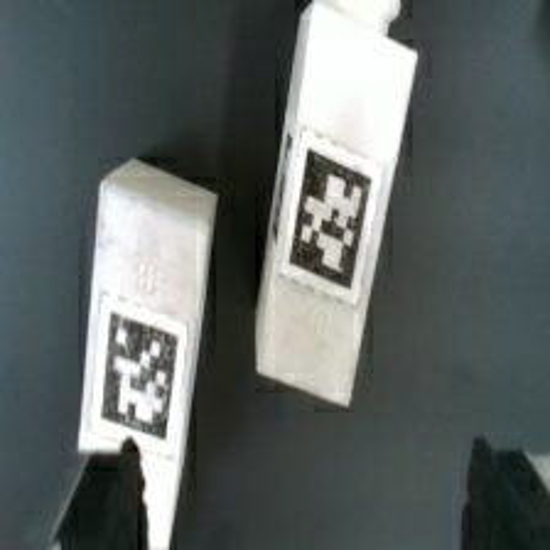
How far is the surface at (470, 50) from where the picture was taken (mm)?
141 mm.
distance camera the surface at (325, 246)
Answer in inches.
4.6 in.
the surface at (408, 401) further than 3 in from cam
Yep.
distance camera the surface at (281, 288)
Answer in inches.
4.6 in.
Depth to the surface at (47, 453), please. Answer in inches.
6.0 in.
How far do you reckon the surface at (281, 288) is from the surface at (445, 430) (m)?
0.090 m.
